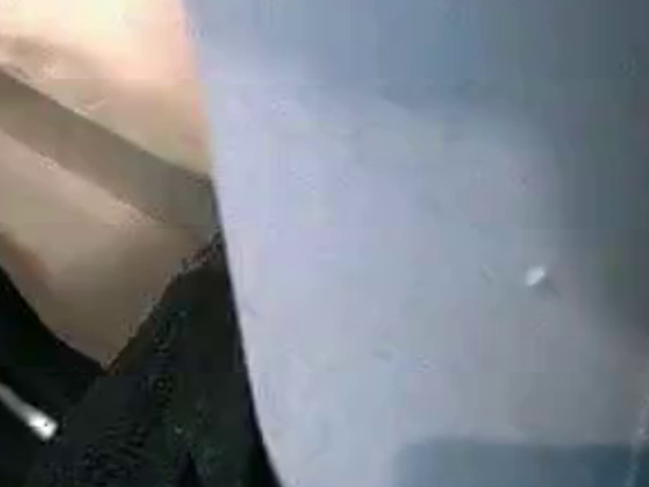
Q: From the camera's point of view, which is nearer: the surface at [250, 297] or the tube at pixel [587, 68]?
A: tube at pixel [587, 68]
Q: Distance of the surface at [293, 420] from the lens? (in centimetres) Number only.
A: 6.7
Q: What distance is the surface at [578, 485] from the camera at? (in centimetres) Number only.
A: 6.1
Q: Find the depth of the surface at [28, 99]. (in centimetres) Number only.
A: 25.8
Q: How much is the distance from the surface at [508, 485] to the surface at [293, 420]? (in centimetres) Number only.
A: 1.6
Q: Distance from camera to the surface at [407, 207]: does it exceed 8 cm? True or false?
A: False
